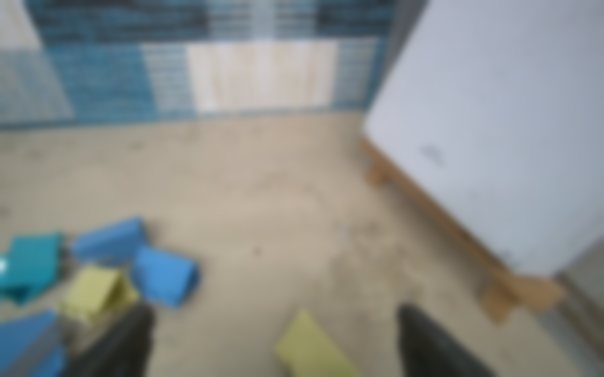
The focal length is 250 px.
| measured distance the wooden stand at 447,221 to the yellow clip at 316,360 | 149mm |
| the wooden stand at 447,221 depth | 232mm |
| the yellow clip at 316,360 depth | 186mm |
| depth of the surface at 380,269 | 245mm |
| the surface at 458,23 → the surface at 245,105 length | 338mm |
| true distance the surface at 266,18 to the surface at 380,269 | 377mm |
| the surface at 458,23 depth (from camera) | 213mm |
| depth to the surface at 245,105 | 459mm |
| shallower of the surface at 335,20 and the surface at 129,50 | the surface at 129,50 |
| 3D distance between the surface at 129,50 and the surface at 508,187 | 486mm |
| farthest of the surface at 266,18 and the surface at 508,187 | the surface at 266,18 |
